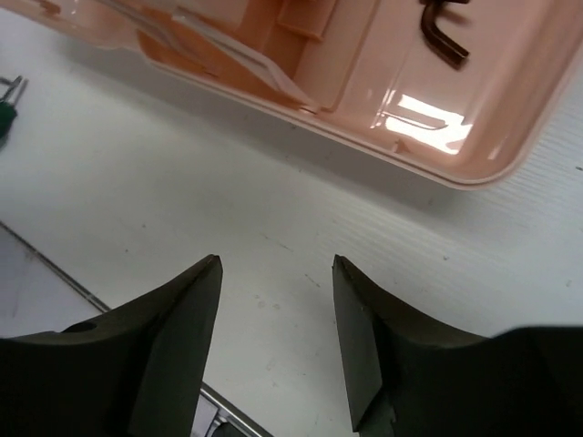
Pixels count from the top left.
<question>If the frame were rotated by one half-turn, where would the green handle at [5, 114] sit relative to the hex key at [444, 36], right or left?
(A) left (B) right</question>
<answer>(B)</answer>
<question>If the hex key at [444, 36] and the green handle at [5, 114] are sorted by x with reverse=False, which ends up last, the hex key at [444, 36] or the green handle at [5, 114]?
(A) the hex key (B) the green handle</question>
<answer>(A)</answer>
